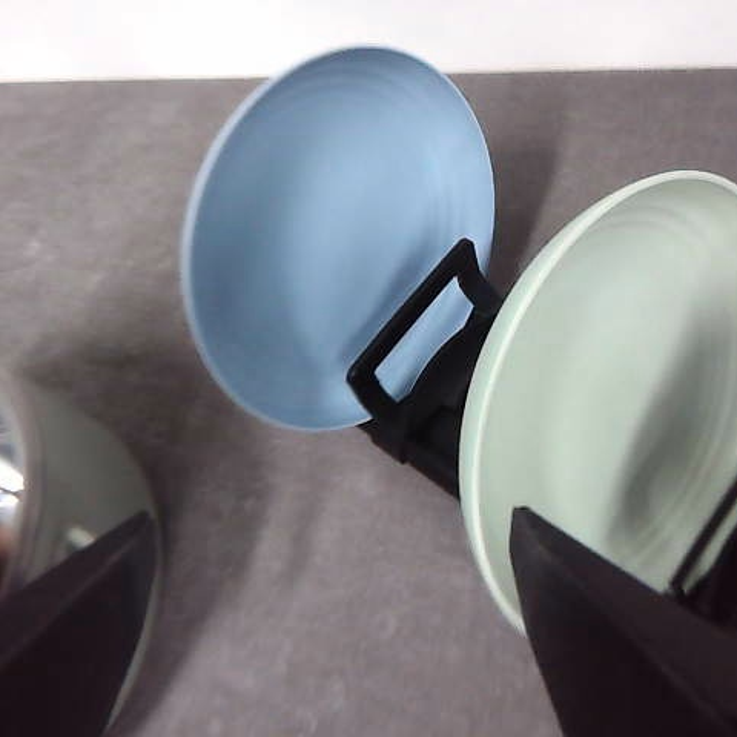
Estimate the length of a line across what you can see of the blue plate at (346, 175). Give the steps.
Physical span ~ 19.1 cm
Edges: (215, 377), (444, 77)
Apparent span = sqrt((444 - 215)**2 + (377 - 77)**2) = 377 px
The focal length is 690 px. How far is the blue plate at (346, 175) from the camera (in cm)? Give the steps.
Distance from the camera = focal length * physical span / apparent span = 690 * 19.1 / 377 = 35.0 cm
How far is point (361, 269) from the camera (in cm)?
39.3
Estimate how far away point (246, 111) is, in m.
0.304
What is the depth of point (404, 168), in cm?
38.3
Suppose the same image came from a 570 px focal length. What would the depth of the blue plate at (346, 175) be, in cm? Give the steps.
Distance from the camera = focal length * physical span / apparent span = 570 * 19.1 / 377 = 28.9 cm
